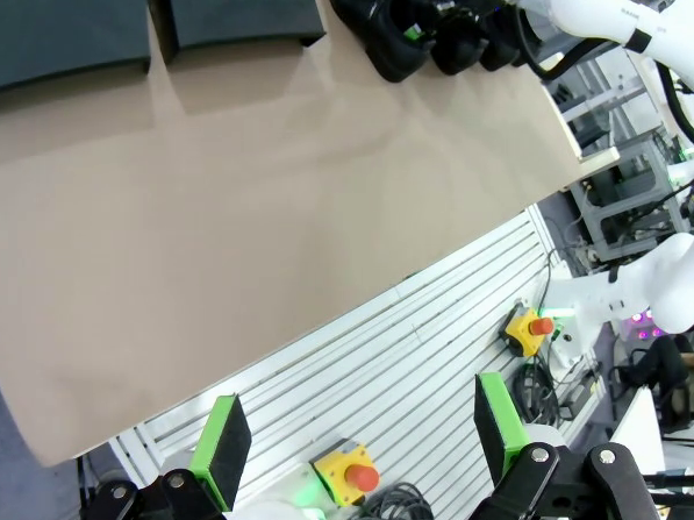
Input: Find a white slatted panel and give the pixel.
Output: (422, 350)
